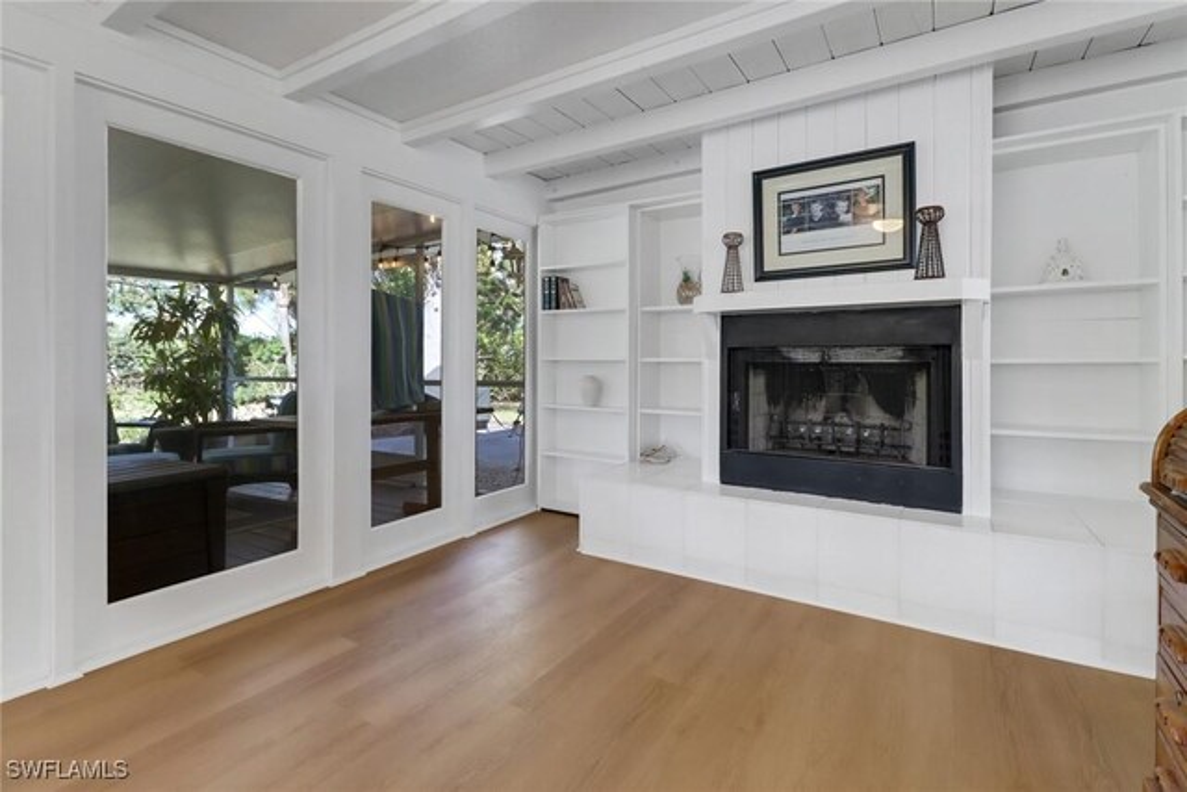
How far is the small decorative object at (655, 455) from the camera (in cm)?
391.0
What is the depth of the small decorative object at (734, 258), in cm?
316.6
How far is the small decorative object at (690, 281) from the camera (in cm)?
387.3
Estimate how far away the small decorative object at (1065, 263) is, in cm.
273.6
